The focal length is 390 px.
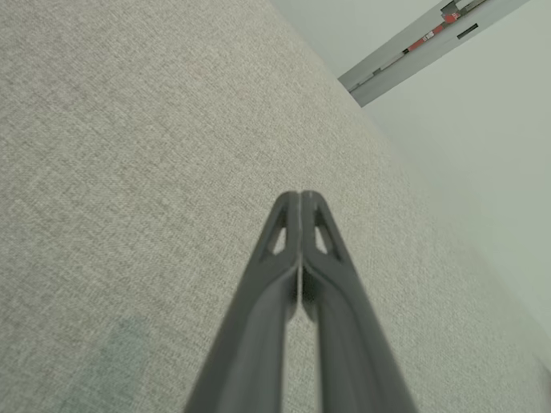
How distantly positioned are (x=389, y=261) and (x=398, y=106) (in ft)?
1.663

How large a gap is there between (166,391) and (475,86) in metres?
0.711

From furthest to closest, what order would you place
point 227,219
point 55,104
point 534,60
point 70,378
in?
point 534,60 → point 227,219 → point 55,104 → point 70,378

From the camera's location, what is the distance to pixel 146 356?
0.500 feet

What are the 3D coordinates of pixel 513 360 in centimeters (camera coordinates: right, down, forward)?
(25.1, 16.3, 40.4)

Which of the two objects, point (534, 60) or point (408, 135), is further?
point (408, 135)

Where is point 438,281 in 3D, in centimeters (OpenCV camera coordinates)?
(14.7, 6.7, 34.6)

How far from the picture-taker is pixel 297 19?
2.117 ft

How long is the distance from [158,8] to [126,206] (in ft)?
0.452

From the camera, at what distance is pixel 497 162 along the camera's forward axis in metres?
0.756

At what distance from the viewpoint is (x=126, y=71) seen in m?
0.194

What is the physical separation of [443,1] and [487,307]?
46.7cm

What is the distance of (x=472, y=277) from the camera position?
16.71 inches

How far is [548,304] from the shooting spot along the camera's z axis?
3.327 feet

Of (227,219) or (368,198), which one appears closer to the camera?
(227,219)

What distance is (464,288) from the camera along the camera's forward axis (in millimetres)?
387

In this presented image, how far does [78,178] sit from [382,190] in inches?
10.12

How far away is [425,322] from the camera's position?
300mm

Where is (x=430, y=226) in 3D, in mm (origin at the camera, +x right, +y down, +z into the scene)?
(161, 20, 397)

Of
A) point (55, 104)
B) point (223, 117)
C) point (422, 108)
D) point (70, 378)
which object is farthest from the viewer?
point (422, 108)

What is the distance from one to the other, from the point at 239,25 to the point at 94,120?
0.552 feet

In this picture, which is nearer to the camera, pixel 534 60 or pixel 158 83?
pixel 158 83

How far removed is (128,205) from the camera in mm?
168
